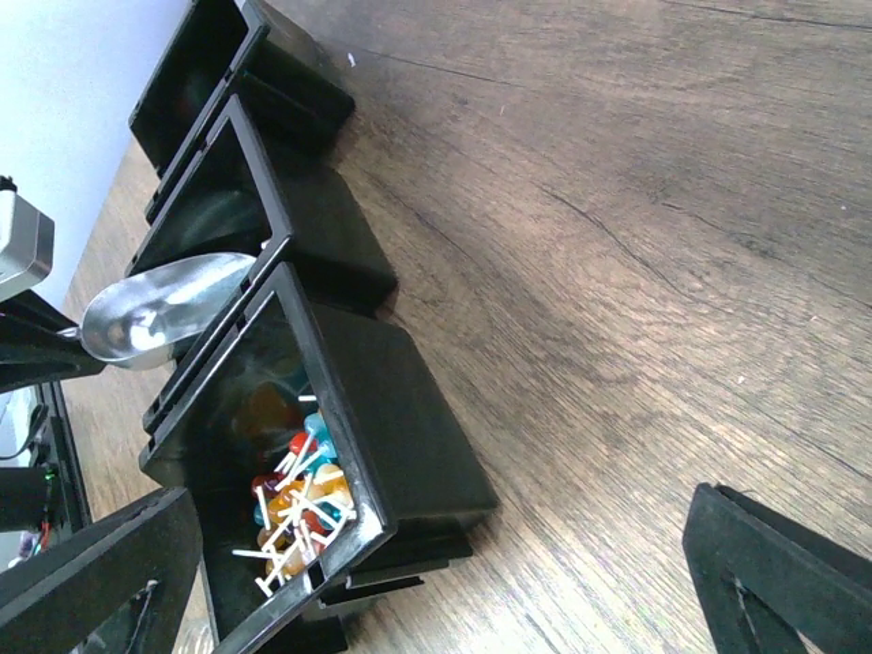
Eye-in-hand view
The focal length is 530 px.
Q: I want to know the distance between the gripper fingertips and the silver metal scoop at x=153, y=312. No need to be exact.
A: About 30 centimeters straight-line.
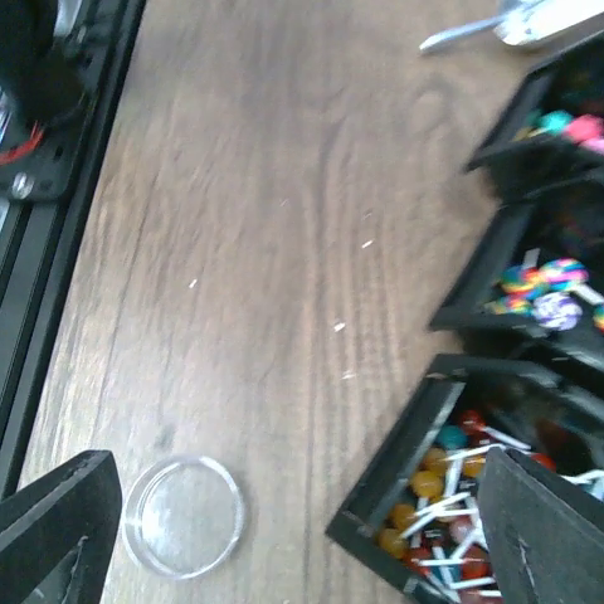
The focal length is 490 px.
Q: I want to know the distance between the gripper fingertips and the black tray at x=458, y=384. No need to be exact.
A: About 19 centimeters straight-line.
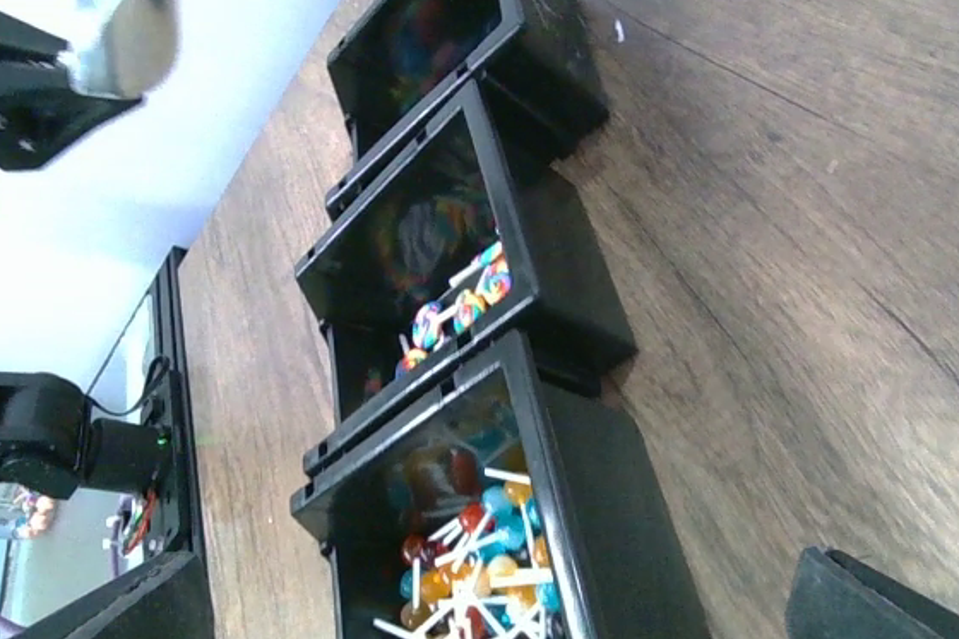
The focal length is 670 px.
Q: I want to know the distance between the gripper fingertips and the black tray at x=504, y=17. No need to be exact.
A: About 25 centimeters straight-line.
